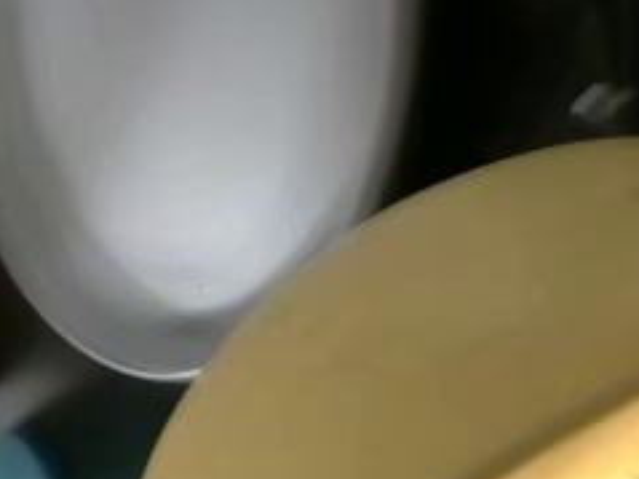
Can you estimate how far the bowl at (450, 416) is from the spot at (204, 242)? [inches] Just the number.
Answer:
7.7
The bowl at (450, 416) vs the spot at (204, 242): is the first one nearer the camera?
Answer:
Yep
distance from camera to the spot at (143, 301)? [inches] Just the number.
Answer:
10.6
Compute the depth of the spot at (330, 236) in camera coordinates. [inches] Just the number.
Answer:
8.7
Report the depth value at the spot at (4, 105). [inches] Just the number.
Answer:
11.7
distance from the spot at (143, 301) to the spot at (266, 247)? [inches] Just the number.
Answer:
2.1
